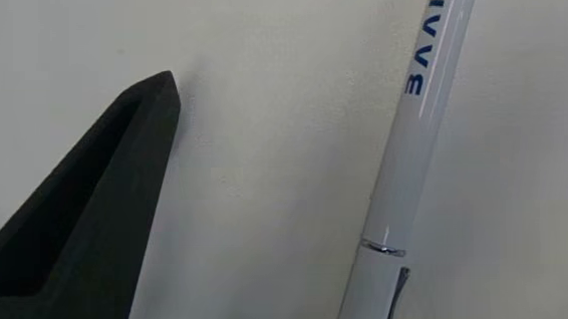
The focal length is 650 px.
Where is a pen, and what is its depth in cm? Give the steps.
Position in the image: (432, 81)
Opposite edges: (389, 133), (436, 146)
Size in pixels = √((436 - 389)² + (146 - 133)²) = 49 px
Actual size ≈ 1.0 cm
Depth = focal length × actual size / size in pixels = 650 × 1.0 / 49 = 13.3 cm
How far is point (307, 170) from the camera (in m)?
0.136
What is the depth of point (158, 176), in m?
0.110
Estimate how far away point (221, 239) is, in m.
0.134
